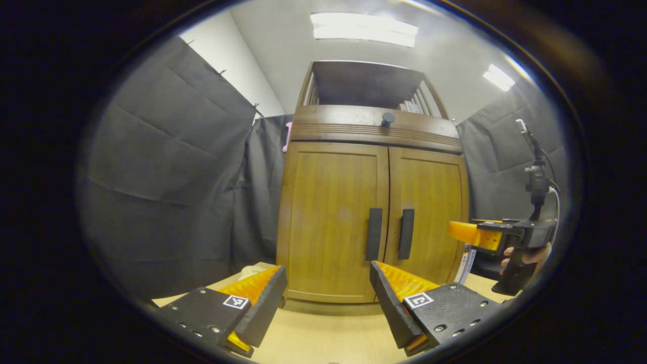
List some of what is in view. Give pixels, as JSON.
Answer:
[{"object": "light wooden table", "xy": [323, 333]}, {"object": "wooden shoe cabinet", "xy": [374, 131]}]

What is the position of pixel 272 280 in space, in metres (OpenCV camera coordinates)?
(-0.038, 0.081, 0.097)

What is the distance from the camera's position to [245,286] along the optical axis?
81mm

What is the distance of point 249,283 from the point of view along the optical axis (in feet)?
0.280

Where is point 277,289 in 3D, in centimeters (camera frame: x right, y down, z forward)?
(-3.5, 9.2, 9.7)

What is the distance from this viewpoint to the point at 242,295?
69 millimetres

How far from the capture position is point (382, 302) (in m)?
0.076

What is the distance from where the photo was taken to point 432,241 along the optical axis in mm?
286

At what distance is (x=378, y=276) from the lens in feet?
0.329

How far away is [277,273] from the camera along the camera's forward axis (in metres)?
0.109

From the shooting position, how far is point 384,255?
298 millimetres
